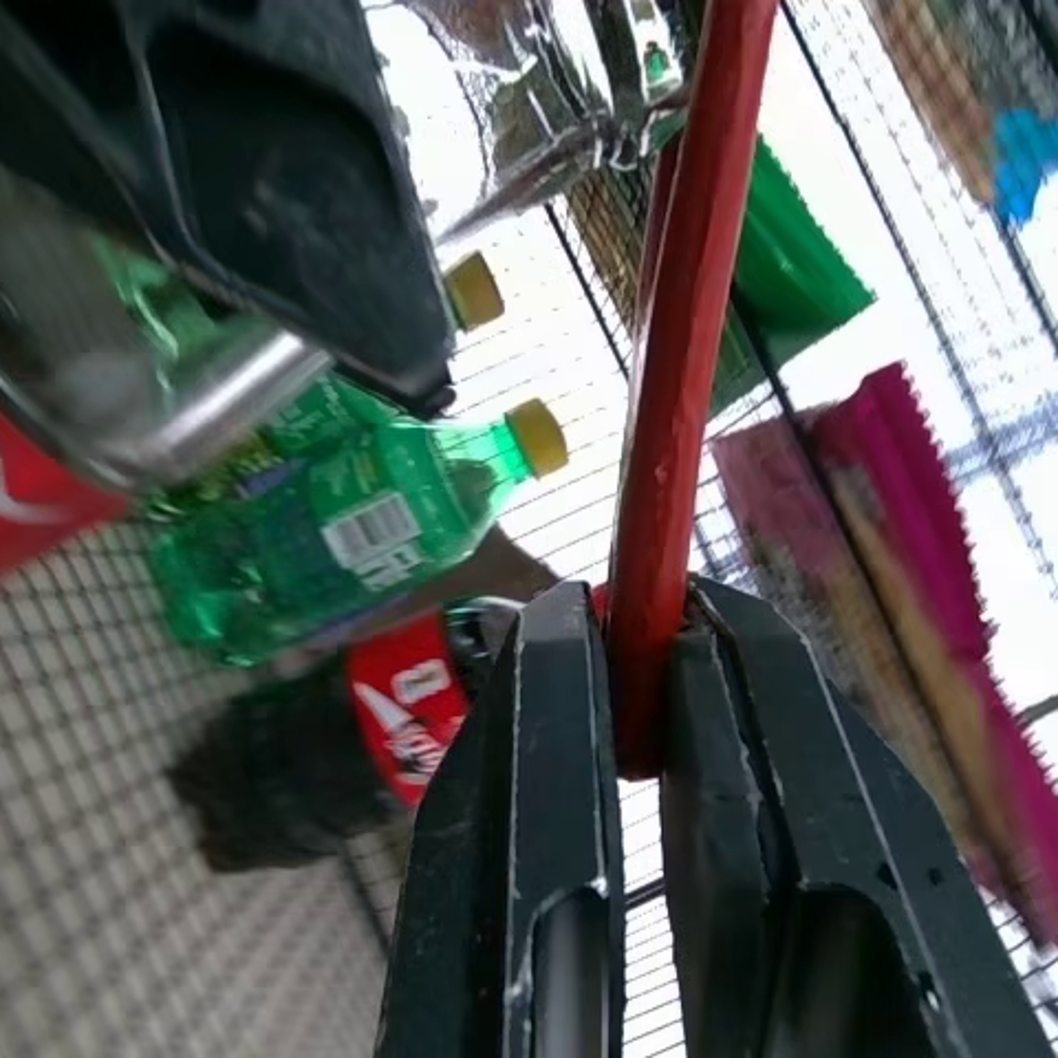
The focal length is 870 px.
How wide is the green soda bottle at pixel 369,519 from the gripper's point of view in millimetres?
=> 54
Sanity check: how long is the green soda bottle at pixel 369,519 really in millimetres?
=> 156
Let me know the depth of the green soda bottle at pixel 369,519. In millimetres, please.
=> 300
